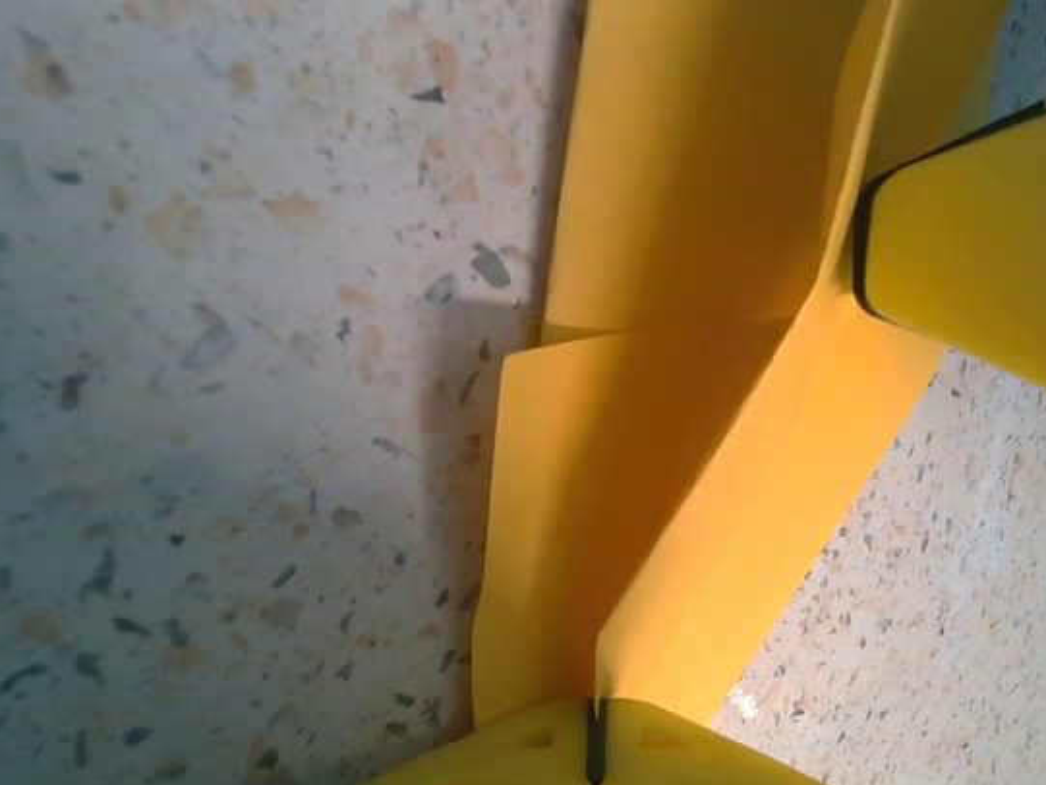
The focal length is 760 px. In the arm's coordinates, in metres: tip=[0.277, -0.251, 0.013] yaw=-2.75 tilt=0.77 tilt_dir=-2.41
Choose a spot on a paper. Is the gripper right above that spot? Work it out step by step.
Paper: at (685, 387)
Going straight down, the gripper lands at: (579, 727)
Offset right in the picture ~ 0.014 m
Offset up in the picture ~ 0.043 m
Picture right, in the arm's axes = (cos(yaw), sin(yaw)) = (cos(-2.75), sin(-2.75)) = (-0.924, -0.382)
Picture up, in the arm's axes = (-sin(yaw), cos(yaw)) = (0.382, -0.924)
Move = offset right * picture right + offset up * picture up = 0.014 * (-0.924, -0.382) + 0.043 * (0.382, -0.924) = (0.003, -0.045) m
Goal = tip + move = (0.277, -0.251) + (0.003, -0.045) = (0.280, -0.296) m
Length of the move = sqrt(0.003**2 + (-0.045)**2) = 0.045 m
Lined up (within 0.02 m)? 0.045 >= 0.02, so no
